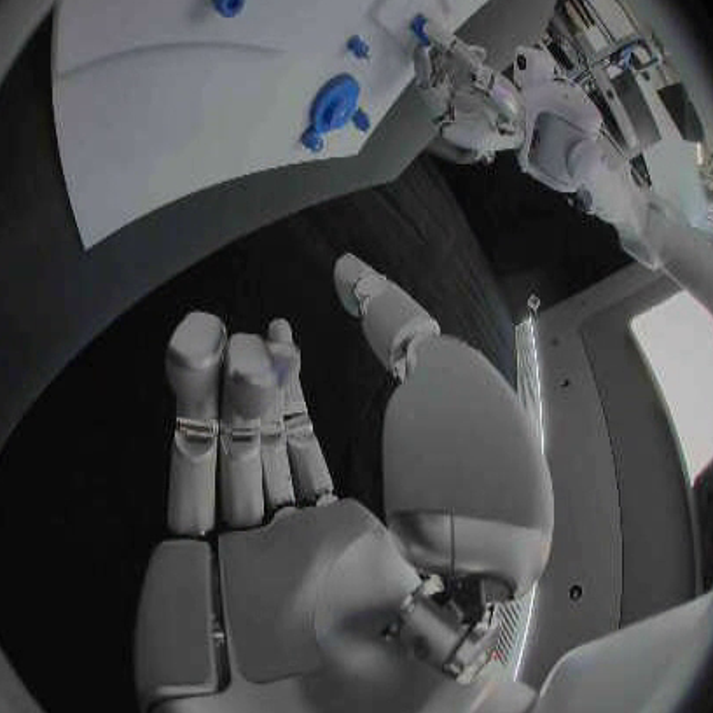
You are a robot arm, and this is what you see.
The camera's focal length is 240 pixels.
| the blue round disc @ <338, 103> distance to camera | 0.19 m. |
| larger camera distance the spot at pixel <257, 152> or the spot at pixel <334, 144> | The spot at pixel <334, 144>. |
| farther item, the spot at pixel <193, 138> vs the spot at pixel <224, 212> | The spot at pixel <224, 212>. |
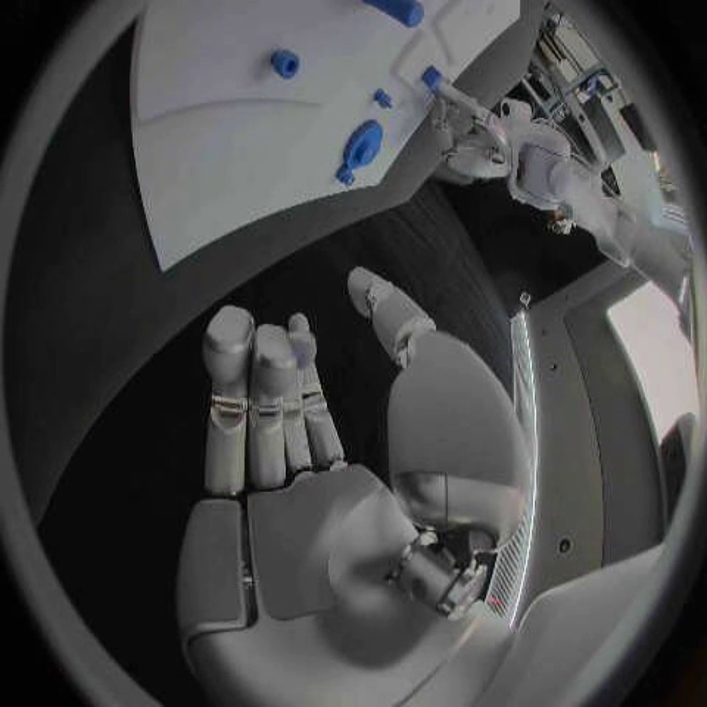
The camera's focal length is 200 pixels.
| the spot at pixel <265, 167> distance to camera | 0.14 m. |
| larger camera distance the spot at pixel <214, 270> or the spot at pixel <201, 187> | The spot at pixel <214, 270>. |
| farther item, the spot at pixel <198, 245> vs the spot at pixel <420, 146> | The spot at pixel <420, 146>. |
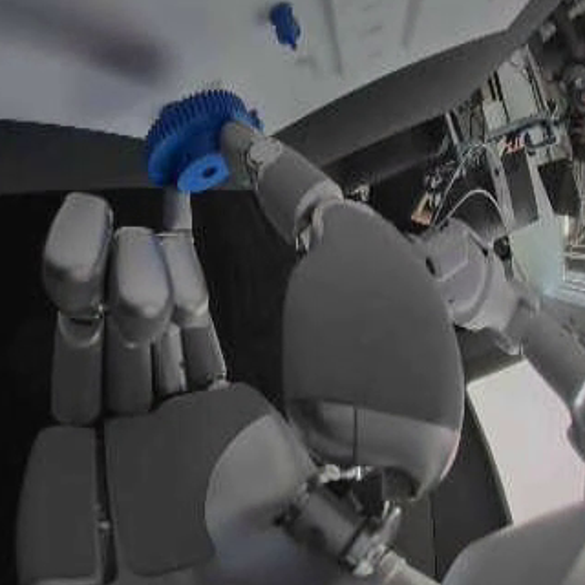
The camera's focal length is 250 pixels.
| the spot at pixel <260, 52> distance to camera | 0.13 m. |
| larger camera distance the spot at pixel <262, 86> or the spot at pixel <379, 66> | The spot at pixel <379, 66>. |
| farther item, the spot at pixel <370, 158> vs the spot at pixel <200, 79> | The spot at pixel <370, 158>. |
